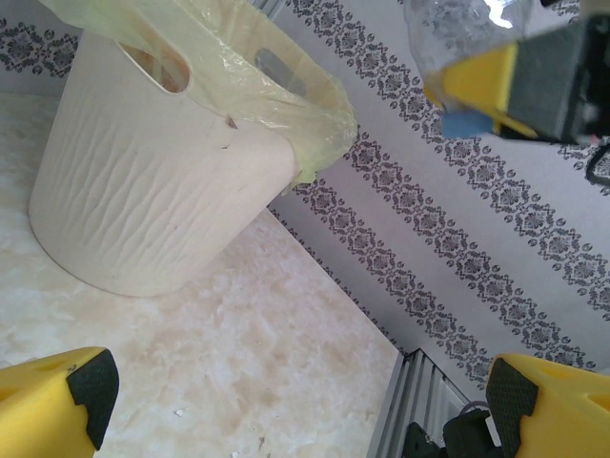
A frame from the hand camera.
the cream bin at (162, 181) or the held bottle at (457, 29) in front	The held bottle
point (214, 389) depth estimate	419 mm
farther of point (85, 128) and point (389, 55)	Point (389, 55)
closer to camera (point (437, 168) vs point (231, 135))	Point (231, 135)
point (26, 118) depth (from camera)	503 mm
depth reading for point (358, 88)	729 mm
